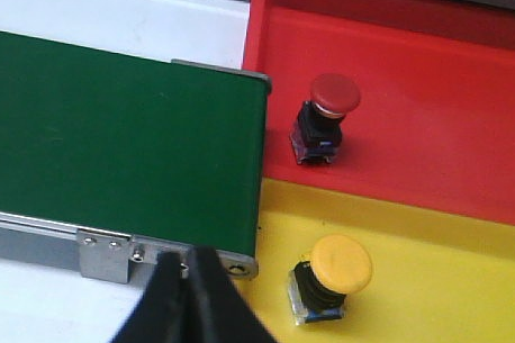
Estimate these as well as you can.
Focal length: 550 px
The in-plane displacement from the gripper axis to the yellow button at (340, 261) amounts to 89 millimetres right and 114 millimetres down.
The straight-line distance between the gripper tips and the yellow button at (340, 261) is 241 millimetres.
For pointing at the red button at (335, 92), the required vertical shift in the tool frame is down.
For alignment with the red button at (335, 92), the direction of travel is right.
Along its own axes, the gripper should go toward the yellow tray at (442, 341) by 173 millimetres right and 194 millimetres down.
